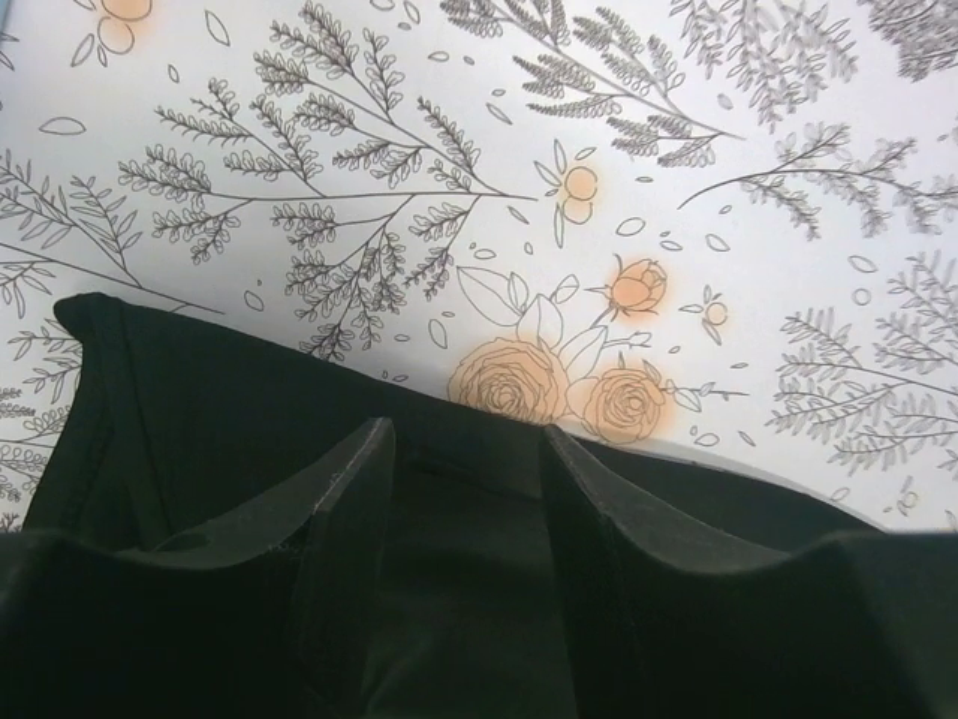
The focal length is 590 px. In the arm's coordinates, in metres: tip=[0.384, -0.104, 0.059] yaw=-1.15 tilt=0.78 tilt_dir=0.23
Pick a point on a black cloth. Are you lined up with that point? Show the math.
Black cloth: pixel (195, 415)
Spot straight below the gripper: (441, 408)
Error right in the image ≈ -0.075 m
Error up in the image ≈ -0.001 m
Image right, in the arm's axes = (cos(yaw), sin(yaw)) = (cos(-1.15), sin(-1.15)) = (0.408, -0.913)
Image up, in the arm's axes = (-sin(yaw), cos(yaw)) = (0.913, 0.408)
Move = error right × image right + error up × image up = -0.075 × (0.408, -0.913) + (-0.001) × (0.913, 0.408) = (-0.032, 0.068) m
Target = tip + move = (0.384, -0.104) + (-0.032, 0.068) = (0.352, -0.036) m
Length of the move = √((-0.032)² + 0.068²) = 0.075 m
Lined up (within 0.02 m)? 0.075 ≥ 0.02, so no
